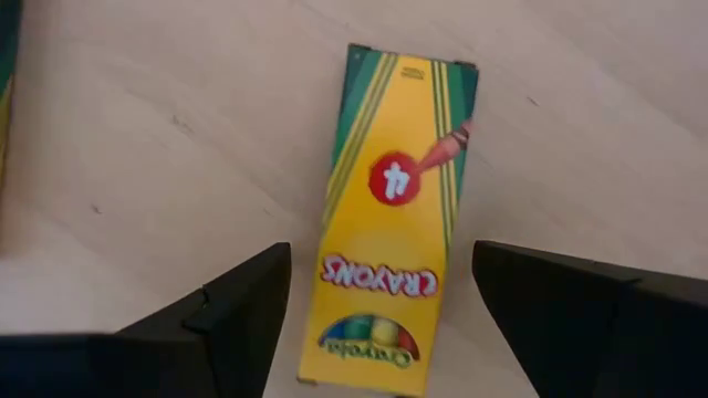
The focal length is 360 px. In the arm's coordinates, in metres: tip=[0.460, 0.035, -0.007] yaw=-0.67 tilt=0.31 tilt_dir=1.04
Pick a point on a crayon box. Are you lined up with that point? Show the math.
Crayon box: at (394, 216)
Going straight down, the gripper lands at: (387, 259)
Gap right in the picture: about 0.002 m
Gap up in the picture: about 0.014 m
Picture right, in the arm's axes = (cos(yaw), sin(yaw)) = (cos(-0.67), sin(-0.67)) = (0.784, -0.621)
Picture up, in the arm's axes = (-sin(yaw), cos(yaw)) = (0.621, 0.784)
Move = gap right * picture right + gap up * picture up = 0.002 * (0.784, -0.621) + 0.014 * (0.621, 0.784) = (0.010, 0.010) m
Target = tip + move = (0.460, 0.035) + (0.010, 0.010) = (0.470, 0.045) m
Length of the move = sqrt(0.010^2 + 0.010^2) = 0.014 m
Lined up (within 0.02 m)? 0.014 < 0.02, so yes
